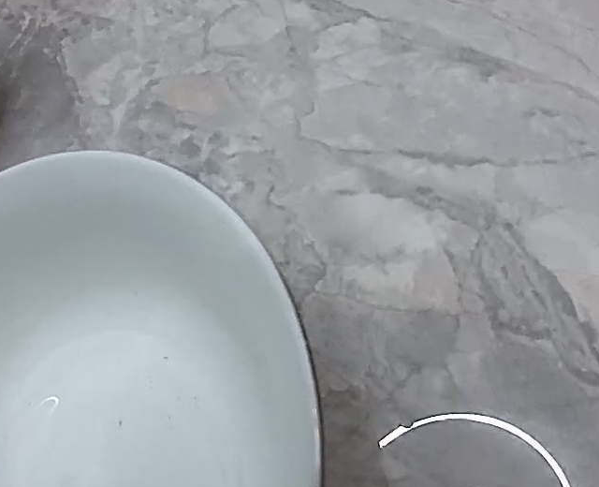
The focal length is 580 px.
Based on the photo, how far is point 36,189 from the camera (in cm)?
14.5

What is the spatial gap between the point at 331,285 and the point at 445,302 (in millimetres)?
33

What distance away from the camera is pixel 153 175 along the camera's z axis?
5.11 inches

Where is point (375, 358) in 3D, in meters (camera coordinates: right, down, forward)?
(0.021, 0.031, 0.154)

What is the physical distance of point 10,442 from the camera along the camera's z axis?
6.11 inches

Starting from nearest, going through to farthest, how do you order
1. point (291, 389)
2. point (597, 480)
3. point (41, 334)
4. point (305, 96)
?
point (291, 389)
point (597, 480)
point (41, 334)
point (305, 96)

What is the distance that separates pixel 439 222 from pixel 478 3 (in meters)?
0.107

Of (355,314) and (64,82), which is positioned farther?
(64,82)

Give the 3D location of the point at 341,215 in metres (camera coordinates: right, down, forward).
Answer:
(0.013, -0.009, 0.178)

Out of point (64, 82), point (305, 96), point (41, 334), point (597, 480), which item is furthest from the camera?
point (64, 82)

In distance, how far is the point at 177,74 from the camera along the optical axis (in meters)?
0.232

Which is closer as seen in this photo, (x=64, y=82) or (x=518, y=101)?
(x=518, y=101)

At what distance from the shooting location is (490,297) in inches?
6.09

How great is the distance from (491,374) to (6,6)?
0.359 m

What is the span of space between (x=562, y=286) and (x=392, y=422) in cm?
6.2

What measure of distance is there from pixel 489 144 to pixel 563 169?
0.025m

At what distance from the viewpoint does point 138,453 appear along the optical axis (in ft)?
0.478

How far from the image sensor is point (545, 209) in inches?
6.44

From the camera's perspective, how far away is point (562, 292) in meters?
0.150

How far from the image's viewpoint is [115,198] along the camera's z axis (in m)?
0.139

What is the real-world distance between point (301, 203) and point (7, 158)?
148 millimetres

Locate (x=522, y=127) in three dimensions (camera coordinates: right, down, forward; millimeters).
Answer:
(73, -41, 179)

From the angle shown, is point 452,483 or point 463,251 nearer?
point 452,483
